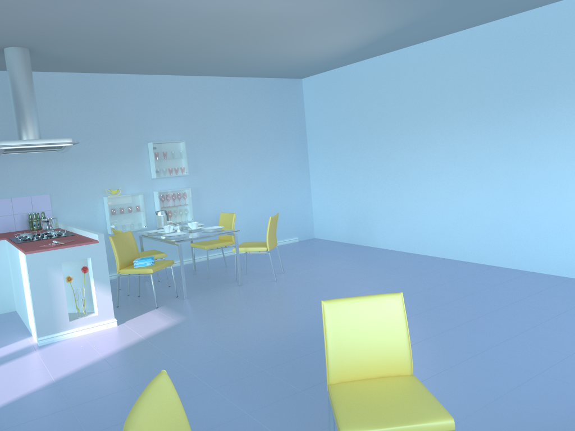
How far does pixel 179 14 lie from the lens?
3960mm

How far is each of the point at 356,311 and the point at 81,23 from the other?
333 centimetres

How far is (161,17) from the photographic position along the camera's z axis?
398 cm

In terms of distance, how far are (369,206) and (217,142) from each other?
2.27 m

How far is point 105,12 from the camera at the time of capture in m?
3.75

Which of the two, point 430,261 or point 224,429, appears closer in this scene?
point 224,429

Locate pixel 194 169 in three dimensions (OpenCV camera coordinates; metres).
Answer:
(-1.26, -0.62, 6.73)

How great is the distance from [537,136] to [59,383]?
4.48 meters

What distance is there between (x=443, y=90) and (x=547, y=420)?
4048 millimetres

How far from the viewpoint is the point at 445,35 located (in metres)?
5.50

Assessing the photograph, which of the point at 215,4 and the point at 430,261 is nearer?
the point at 215,4

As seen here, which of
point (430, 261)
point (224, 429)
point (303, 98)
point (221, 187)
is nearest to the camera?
point (224, 429)

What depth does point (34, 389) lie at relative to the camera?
10.2 feet

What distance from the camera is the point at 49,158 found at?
5.70m

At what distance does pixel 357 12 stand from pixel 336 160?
3074 millimetres

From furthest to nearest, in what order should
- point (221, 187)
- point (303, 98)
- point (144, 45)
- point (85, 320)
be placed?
1. point (303, 98)
2. point (221, 187)
3. point (144, 45)
4. point (85, 320)

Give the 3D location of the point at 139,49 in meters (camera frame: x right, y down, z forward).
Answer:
(-1.47, -1.66, 4.96)

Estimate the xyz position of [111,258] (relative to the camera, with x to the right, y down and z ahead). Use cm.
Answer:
(-218, 54, 616)

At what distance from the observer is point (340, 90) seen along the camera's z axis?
6969mm

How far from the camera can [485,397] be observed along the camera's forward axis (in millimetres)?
2547

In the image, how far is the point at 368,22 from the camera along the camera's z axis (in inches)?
184

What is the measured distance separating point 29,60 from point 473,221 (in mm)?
4698

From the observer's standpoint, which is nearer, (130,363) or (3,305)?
(130,363)
